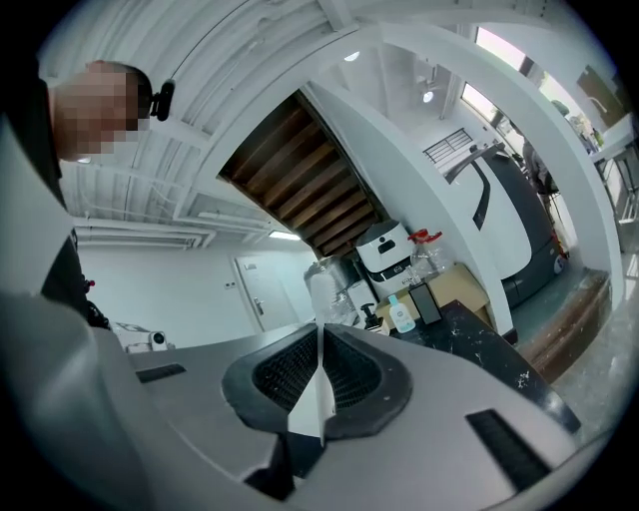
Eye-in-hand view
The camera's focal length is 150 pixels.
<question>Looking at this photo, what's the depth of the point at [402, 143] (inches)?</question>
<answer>The point at [402, 143] sits 25.8 in from the camera.</answer>
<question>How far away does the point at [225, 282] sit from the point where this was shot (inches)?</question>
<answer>In camera coordinates, the point at [225, 282] has a depth of 89.5 in.</answer>
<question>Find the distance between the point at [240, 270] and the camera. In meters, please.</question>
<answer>From the lens, the point at [240, 270] is about 2.620 m away.</answer>
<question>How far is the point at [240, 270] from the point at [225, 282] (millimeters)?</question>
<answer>Straight-line distance, the point at [240, 270] to the point at [225, 282]: 397 mm.</answer>
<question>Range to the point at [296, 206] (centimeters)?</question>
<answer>The point at [296, 206] appears at a camera distance of 204.2 cm.</answer>
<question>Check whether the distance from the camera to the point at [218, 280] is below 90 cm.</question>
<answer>no</answer>
